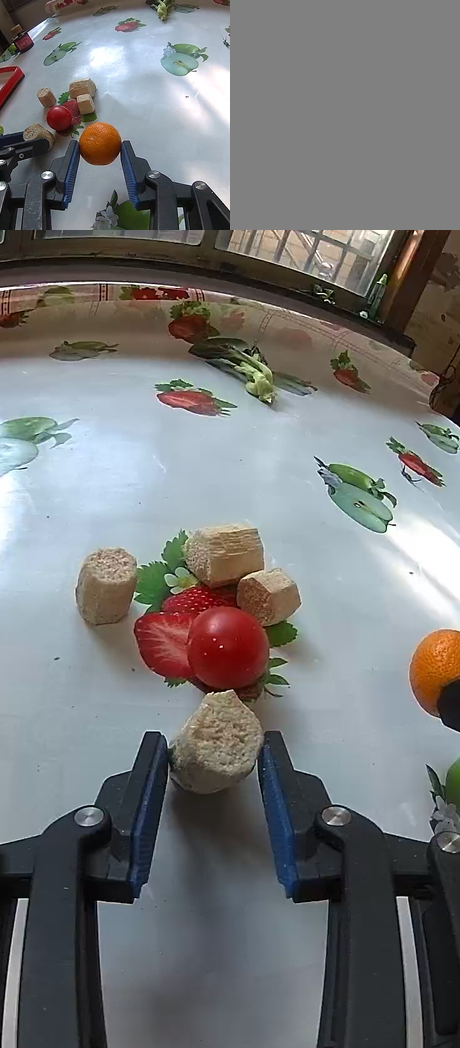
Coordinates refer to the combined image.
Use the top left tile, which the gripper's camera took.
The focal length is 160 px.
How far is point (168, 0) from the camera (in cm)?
34.9
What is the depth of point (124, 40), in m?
0.303
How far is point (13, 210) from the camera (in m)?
0.061
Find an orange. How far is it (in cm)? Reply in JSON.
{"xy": [100, 142], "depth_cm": 11.2}
